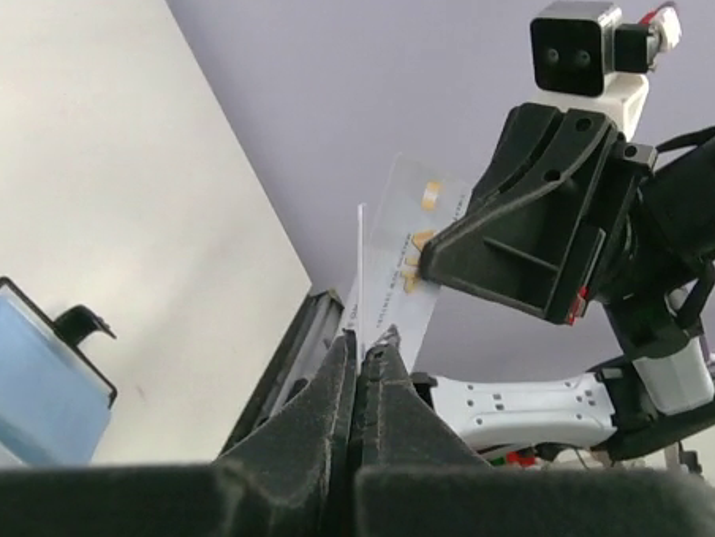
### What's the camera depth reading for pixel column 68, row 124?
0.484 m.

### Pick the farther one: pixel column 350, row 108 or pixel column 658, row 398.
Pixel column 350, row 108.

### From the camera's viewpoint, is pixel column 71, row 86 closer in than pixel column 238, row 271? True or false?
True.

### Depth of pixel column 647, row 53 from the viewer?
0.298 m.

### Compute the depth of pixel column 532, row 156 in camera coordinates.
0.296 m.

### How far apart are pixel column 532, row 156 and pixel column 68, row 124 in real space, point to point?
0.360 m.

